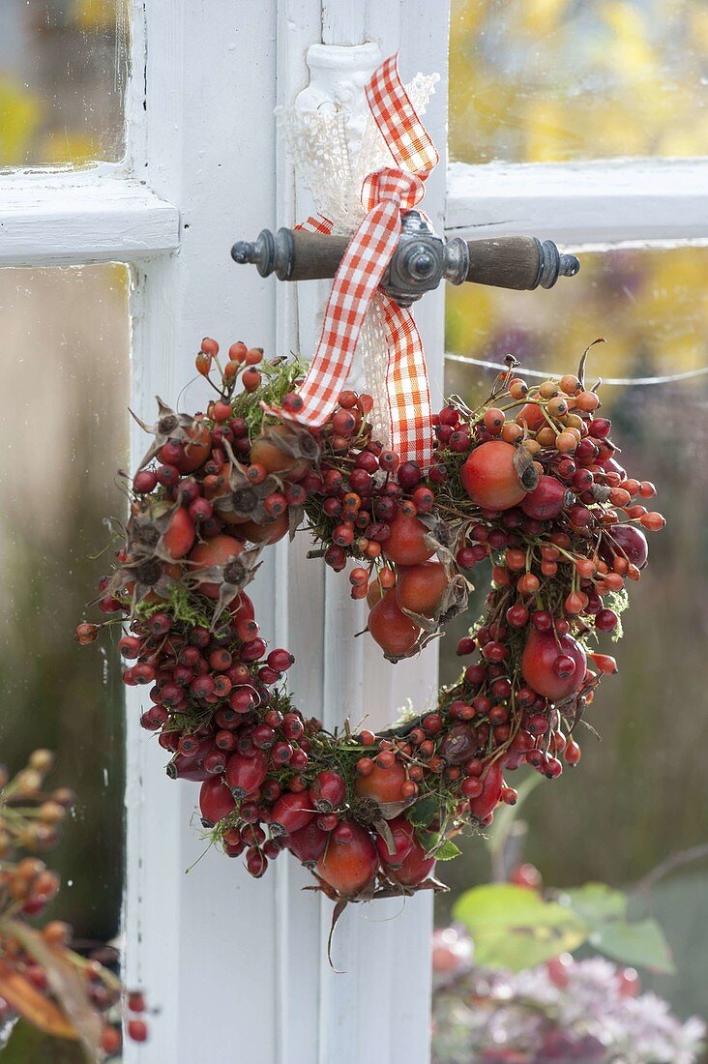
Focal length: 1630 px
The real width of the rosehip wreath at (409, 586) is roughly eighteen centimetres.
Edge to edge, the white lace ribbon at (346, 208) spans three centimetres.
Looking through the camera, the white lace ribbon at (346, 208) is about fifty-three centimetres away.
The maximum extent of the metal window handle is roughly eleven centimetres.
